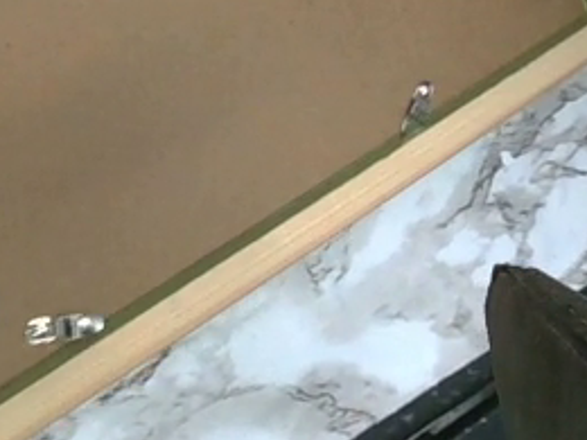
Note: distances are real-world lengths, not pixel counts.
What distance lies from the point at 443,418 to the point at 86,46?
214 mm

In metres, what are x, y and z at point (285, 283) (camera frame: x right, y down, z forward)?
(-0.003, 0.023, 0.335)

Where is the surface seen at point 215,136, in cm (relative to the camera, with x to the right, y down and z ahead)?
(-2.7, -2.9, 30.7)

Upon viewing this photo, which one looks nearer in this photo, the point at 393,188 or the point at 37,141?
the point at 37,141

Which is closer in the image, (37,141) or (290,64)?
(37,141)

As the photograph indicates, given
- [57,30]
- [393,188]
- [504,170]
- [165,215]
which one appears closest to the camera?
[57,30]

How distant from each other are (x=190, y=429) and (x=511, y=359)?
8.17 inches

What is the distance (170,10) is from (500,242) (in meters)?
0.175

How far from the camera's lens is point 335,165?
32.8 centimetres

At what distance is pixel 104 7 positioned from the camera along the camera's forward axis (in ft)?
0.936

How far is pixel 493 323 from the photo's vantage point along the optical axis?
0.483 ft

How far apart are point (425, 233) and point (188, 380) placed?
11.3 centimetres

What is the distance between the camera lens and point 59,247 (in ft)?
0.940

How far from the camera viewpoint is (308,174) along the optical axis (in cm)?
32.3

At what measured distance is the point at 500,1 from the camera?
0.353 m

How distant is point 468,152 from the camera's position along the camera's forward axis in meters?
0.368

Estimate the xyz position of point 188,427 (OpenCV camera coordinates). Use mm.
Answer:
(-38, 75, 323)

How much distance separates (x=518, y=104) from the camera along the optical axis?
0.354 meters

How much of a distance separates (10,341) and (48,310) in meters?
0.015

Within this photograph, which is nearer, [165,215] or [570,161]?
[165,215]

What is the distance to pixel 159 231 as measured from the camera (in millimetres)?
301

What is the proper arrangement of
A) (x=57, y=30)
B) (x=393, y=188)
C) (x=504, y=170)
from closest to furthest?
1. (x=57, y=30)
2. (x=393, y=188)
3. (x=504, y=170)

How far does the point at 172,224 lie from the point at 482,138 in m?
0.143
